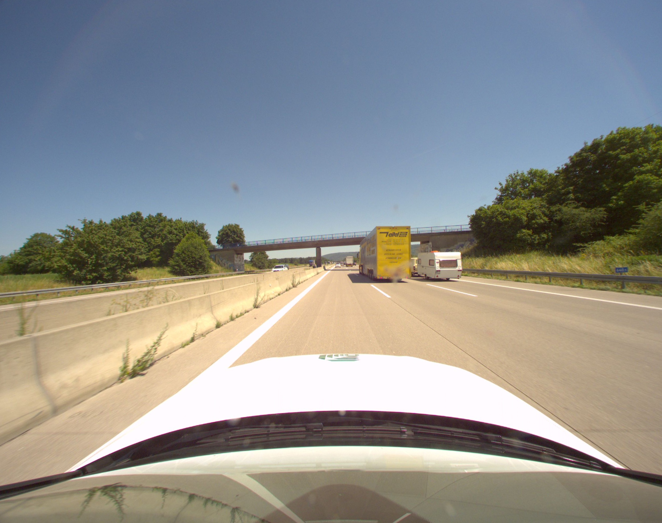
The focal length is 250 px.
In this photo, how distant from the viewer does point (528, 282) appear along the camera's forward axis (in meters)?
16.3

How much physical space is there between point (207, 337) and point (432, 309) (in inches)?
248

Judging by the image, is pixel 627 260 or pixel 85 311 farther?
pixel 627 260

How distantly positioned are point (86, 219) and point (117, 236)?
333 cm

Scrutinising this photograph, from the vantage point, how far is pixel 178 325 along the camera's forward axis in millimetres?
4823

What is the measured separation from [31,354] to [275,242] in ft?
202

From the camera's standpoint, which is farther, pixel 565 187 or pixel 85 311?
pixel 565 187

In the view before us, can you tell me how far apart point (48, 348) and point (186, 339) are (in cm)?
218

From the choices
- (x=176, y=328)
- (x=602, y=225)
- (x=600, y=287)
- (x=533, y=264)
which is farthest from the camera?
(x=602, y=225)

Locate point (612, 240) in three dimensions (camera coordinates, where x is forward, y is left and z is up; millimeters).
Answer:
(21636, -24157, 1705)

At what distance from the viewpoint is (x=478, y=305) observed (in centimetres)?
827

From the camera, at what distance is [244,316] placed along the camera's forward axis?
23.7ft

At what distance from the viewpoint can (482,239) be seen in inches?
1460

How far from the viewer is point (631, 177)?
27255 millimetres

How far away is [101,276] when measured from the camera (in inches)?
1112

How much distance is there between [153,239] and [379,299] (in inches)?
2699

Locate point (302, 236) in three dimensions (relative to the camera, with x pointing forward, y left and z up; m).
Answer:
(53.10, 7.05, 4.90)

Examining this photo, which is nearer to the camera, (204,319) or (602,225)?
(204,319)

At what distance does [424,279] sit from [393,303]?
501 inches

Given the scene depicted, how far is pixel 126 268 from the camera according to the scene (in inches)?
1280

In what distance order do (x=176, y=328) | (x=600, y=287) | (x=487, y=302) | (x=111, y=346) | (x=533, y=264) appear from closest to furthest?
(x=111, y=346) → (x=176, y=328) → (x=487, y=302) → (x=600, y=287) → (x=533, y=264)

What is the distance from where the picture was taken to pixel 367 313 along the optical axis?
23.9ft

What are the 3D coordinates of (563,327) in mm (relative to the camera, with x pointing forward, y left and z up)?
(5492, -5056, -1467)
